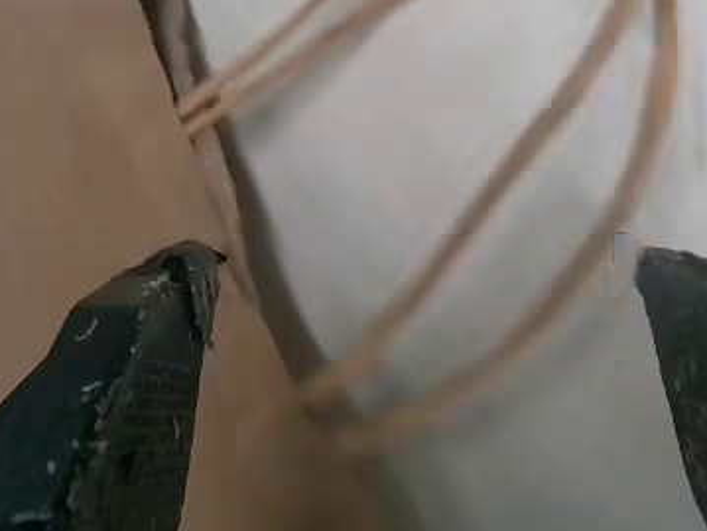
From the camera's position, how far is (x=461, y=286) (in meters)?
0.147

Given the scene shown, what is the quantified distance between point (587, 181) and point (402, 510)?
6.7 cm

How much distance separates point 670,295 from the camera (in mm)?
94

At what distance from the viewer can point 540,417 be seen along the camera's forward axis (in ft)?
0.439

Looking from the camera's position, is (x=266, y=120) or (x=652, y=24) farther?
(x=266, y=120)

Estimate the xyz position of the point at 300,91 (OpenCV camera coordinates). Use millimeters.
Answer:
(-12, -39, 173)

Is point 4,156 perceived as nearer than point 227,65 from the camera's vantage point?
Yes

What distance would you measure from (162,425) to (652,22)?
0.110m

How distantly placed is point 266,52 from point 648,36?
8.4cm

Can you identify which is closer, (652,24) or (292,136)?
(652,24)

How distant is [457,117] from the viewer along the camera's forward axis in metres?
0.154

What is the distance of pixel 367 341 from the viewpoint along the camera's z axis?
15.5 cm

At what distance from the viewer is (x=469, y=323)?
0.145 metres

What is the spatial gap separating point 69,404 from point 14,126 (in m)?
0.104

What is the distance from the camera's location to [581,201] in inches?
5.48

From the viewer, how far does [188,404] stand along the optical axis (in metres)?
0.094

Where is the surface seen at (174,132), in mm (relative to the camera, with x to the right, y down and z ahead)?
(-37, -27, 162)

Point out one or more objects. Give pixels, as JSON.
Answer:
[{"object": "handles", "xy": [534, 144]}]
